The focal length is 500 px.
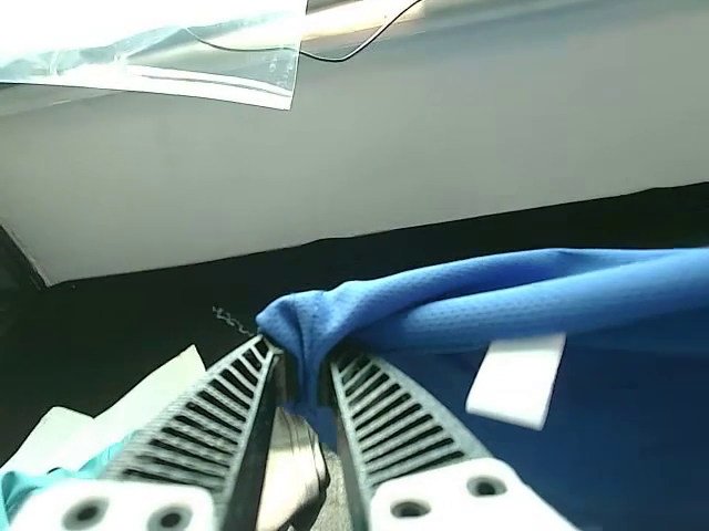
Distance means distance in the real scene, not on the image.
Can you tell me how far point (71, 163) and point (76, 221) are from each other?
4.05 inches

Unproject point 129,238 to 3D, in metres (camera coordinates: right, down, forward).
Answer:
(-0.324, -0.030, 0.770)

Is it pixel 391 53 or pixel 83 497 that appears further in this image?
pixel 391 53

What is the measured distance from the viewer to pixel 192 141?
0.658 m

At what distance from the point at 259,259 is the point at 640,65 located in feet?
1.771

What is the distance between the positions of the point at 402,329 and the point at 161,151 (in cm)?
62.0

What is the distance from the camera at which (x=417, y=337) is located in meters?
0.129

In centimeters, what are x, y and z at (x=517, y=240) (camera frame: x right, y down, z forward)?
(23.3, -2.3, 66.9)

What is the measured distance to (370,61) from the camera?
56.9 cm

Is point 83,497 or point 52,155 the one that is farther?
point 52,155

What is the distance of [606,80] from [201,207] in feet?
1.770

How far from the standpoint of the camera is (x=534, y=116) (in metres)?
0.603

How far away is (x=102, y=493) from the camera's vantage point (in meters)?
0.072

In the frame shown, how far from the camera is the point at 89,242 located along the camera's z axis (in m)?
0.781

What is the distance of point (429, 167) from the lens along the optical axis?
657mm

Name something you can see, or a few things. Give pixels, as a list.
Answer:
- blue cloth [366, 314]

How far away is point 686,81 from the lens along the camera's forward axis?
56.5 centimetres
